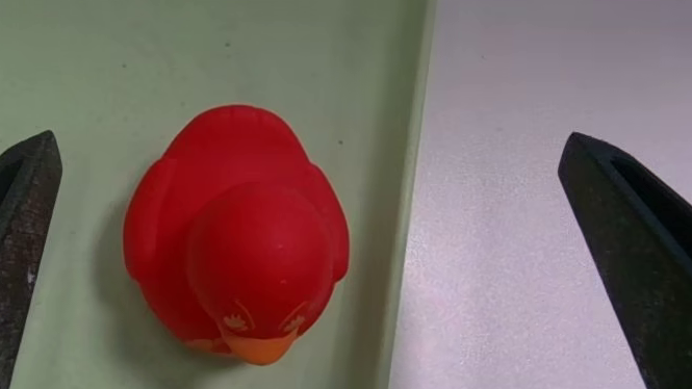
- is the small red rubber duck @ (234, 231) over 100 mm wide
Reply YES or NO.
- NO
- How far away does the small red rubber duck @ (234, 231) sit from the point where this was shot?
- about 4.4 in
